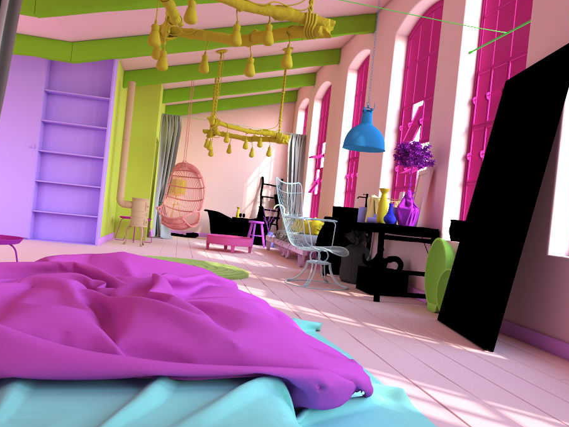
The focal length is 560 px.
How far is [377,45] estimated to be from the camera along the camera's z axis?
8690 millimetres

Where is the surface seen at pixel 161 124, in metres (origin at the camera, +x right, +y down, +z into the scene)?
(-2.75, -1.99, 12.53)

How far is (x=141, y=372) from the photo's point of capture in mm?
1664

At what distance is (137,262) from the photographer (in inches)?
119

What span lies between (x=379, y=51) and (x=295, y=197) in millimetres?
5114

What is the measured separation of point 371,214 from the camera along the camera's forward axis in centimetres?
678

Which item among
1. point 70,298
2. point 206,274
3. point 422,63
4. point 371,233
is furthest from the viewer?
point 371,233

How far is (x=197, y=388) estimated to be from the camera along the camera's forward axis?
69.2 inches

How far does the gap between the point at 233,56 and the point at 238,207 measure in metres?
4.45

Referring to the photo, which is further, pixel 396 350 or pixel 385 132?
pixel 385 132

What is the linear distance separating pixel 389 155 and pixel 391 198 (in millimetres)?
604

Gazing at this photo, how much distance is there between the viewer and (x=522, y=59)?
515cm

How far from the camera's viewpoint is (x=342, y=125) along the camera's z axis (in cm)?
1023

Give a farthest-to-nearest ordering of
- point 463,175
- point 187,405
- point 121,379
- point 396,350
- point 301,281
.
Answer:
point 301,281 > point 463,175 > point 396,350 > point 121,379 > point 187,405

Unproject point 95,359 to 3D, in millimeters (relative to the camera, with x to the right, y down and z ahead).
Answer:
(-550, 427, 1634)

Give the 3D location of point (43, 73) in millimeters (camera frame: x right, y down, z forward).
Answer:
(-3721, -2159, 8688)

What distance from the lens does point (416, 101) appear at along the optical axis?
24.5 ft

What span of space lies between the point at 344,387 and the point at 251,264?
6.44 meters

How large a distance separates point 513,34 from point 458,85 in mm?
775

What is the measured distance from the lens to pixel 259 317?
2.11 meters

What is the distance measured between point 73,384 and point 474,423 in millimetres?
1628

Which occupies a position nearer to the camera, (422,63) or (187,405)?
(187,405)

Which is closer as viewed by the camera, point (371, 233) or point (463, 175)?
point (463, 175)
